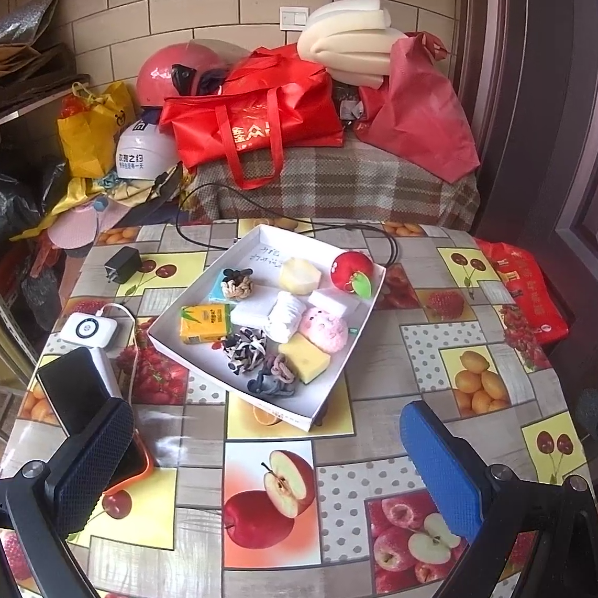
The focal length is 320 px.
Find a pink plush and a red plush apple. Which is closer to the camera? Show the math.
Pink plush: at (327, 331), depth ≈ 42.1 cm
Red plush apple: at (353, 269), depth ≈ 48.8 cm
Compare the depths: 42.1 < 48.8
Closer to the camera: pink plush
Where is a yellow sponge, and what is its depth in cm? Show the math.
Pixel: (306, 360)
Edge pixels: (291, 337), (320, 374)
Span in the image = √((320 - 291)² + (374 - 337)²) = 47 px
Real span ≈ 6.1 cm
Distance = focal length · real span / span in the image = 320 · 6.1 / 47 = 41.5 cm
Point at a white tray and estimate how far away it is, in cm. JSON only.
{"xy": [263, 251], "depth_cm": 59.5}
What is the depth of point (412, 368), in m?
0.43
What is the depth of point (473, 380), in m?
0.41
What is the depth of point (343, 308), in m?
0.42
